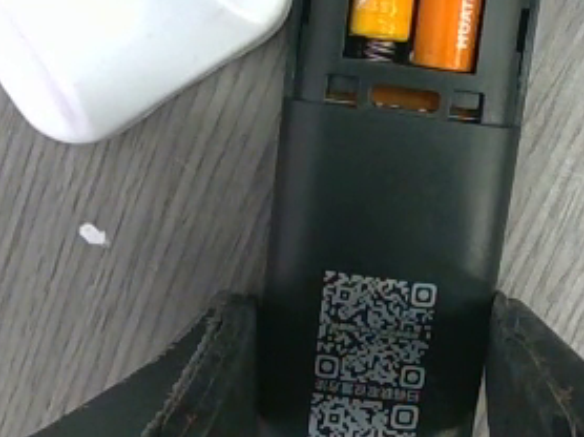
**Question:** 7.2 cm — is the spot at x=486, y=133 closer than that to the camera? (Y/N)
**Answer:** N

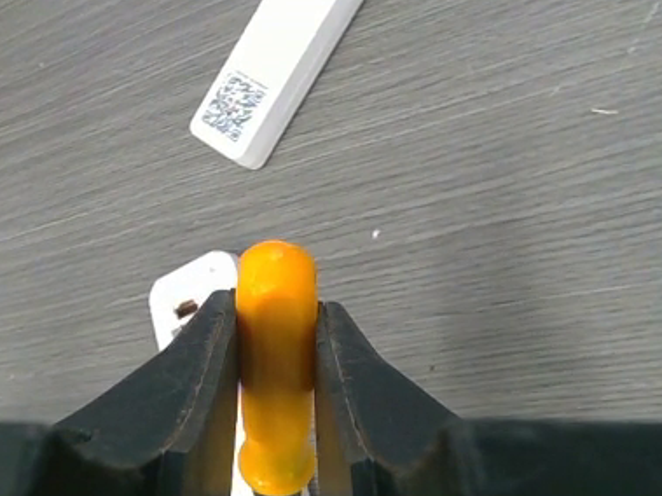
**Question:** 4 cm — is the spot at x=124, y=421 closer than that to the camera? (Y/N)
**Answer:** N

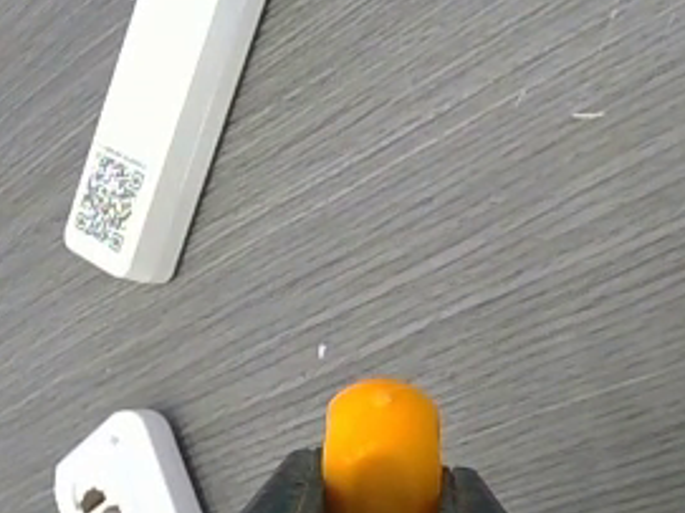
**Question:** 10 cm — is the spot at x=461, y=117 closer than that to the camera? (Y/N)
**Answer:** N

